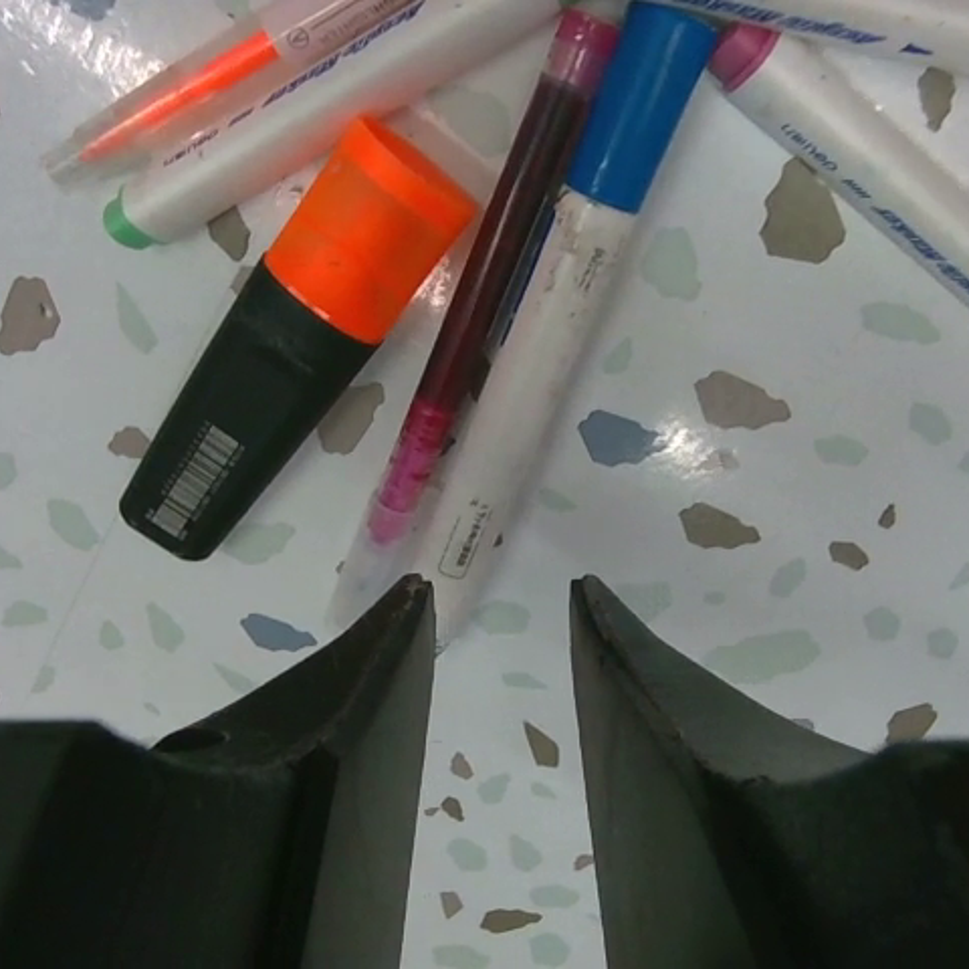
Input: What is the remaining forward travel for the fingers to reach the green cap? Use a full sentence.
Output: Looking down the gripper's axis, the fingertips are behind the green cap by 5.3 cm.
Input: For the orange highlighter near <281, 39>, what's the left/right correction for the gripper? Use a full sentence.
Output: Centering the tool tip on the orange highlighter near <281, 39> calls for a sideways translation of 3.7 cm to the left.
Input: whats the distance gripper tips -> the orange-capped highlighter near <366, 233>
Reply in plain English.
Output: Distance from the fingertips to the orange-capped highlighter near <366, 233>: 6.9 cm.
Input: what's the forward distance to the orange highlighter near <281, 39> from the fingertips along the tool axis
Use a full sentence.
Output: The along-axis distance from the fingertips to the orange highlighter near <281, 39> works out to 6.4 cm.
